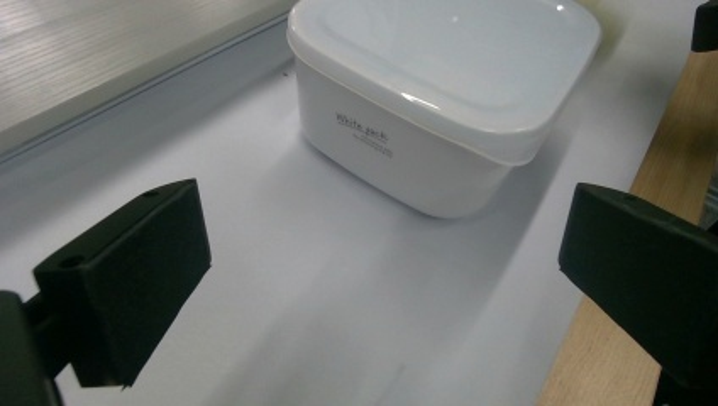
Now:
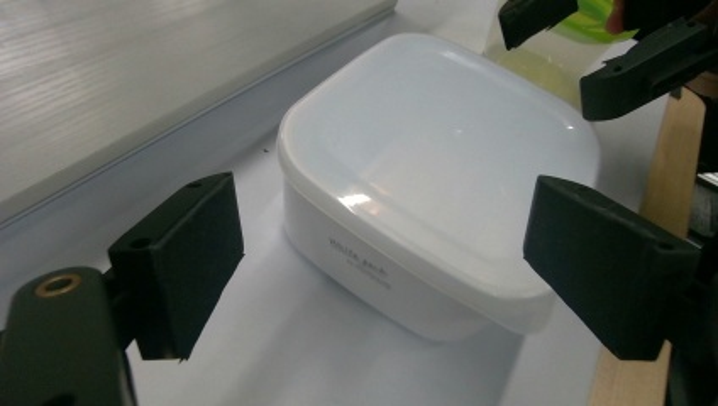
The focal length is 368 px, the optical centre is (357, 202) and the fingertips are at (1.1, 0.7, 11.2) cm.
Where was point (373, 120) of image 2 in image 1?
[372, 8]
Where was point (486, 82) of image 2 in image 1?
out of view
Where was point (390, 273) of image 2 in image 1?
[389, 134]
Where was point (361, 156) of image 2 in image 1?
[360, 31]
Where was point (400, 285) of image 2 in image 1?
[399, 145]
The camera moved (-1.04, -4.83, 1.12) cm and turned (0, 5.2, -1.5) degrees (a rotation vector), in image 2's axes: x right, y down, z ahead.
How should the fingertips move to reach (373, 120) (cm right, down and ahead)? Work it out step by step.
In image 1: (372, 8)
Lens distortion: small
With the camera's turn undone = (372, 8) rotated by (0, -5.2, 1.5) degrees = (344, 8)
Shift in y = 8 - 120 = -112 px
Pixels from centre = 8 - 202 = -194 px
Depth = (focal length * move down - pixels from centre * move ahead) / shift = (368 * (-4.83) - (-194) * 1.12) / (-112) = (-1777.44 - (-217.28)) / (-112) = -1560.16 / (-112) = 13.9 cm
Right of the camera = (x - centre x) * depth / focal length = (373 - 357) * 13.9 / 368 = 0.6 cm
Down from the camera = (y - centre y) * depth / focal length = (120 - 202) * 13.9 / 368 = -3.1 cm
Offset = (right, down, depth) - fingertips = (0.6, -3.1, 13.9) - (1.1, 0.7, 11.2) = (-0.5, -3.8, 2.7) cm
Is that point where the fingertips would close? no
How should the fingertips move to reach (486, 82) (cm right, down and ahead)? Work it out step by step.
In image 1: out of view, so can't triangulate
Depth by eye ≈ 16.5 cm
Right of the camera = (x - centre x) * depth / focal length = (486 - 357) * 16.5 / 368 = 5.8 cm
Down from the camera = (y - centre y) * depth / focal length = (82 - 202) * 16.5 / 368 = -5.4 cm
Offset = (right, down, depth) - fingertips = (5.8, -5.4, 16.5) - (1.1, 0.7, 11.2) = (4.7, -6.1, 5.3) cm
Is that point where the fingertips would close? no
